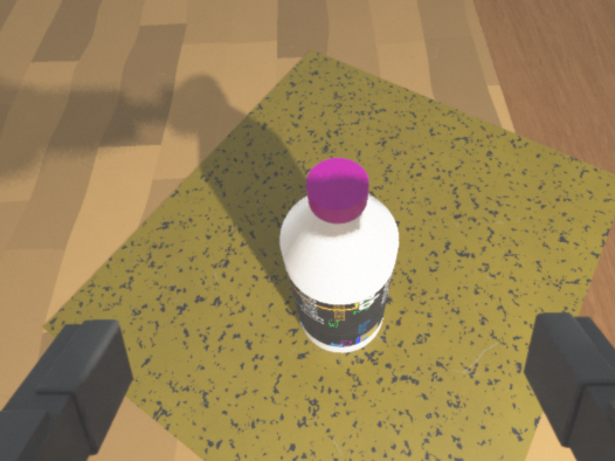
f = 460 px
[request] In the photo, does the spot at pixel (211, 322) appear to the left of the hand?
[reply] Yes.
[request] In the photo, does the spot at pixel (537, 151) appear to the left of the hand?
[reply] No.
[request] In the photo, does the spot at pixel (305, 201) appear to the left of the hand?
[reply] Yes.
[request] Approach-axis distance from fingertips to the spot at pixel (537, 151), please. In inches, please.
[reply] The spot at pixel (537, 151): 13 in.
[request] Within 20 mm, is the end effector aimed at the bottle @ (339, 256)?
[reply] No.
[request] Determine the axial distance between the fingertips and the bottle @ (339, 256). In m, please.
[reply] 0.11 m along the approach axis.
